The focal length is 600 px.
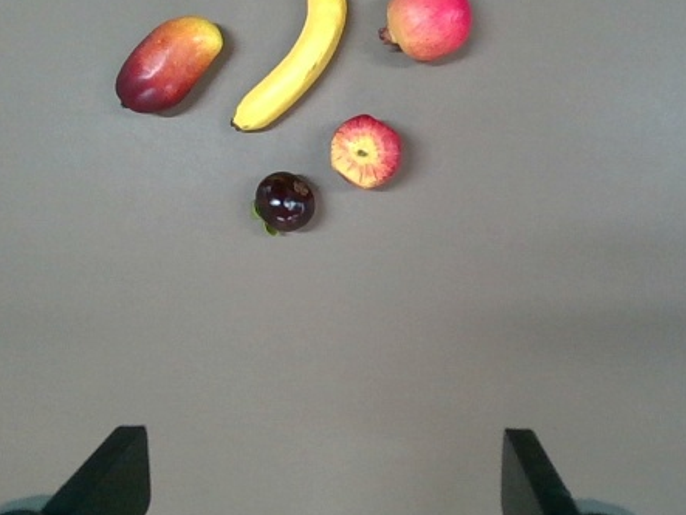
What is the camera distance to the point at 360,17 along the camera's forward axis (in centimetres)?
60.2

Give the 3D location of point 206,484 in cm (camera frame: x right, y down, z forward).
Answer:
(-15.6, 26.1, 70.3)

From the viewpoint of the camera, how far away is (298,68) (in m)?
0.58

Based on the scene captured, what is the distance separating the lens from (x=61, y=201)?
67.4 centimetres

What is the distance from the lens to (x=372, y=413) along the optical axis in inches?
26.12

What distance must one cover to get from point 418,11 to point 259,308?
34.6cm

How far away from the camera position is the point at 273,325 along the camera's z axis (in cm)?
66.3

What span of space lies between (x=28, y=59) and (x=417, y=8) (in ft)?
1.41

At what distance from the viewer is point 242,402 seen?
2.237 ft

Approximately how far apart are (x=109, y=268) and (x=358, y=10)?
0.39m

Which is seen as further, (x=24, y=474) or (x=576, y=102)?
(x=24, y=474)

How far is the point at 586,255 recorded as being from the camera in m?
0.61

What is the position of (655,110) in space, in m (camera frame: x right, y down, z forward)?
(0.310, -0.146, 0.576)

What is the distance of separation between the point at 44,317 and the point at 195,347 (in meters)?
0.18

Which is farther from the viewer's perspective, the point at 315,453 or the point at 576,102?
the point at 315,453

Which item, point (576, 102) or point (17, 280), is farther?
point (17, 280)

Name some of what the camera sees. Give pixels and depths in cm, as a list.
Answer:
- banana [301, 45]: 57.6 cm
- fruits [284, 201]: 58.6 cm

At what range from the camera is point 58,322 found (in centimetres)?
69.7
